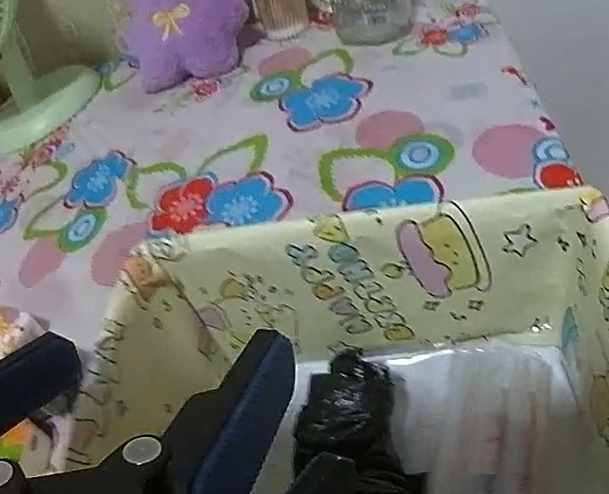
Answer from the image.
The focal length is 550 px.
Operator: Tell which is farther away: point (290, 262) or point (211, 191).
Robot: Point (211, 191)
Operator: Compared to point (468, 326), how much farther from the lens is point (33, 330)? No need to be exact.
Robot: 114mm
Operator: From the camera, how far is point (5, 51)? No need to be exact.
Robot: 579mm
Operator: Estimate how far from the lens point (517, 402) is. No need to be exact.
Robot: 218mm
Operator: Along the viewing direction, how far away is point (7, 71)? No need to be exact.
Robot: 600mm
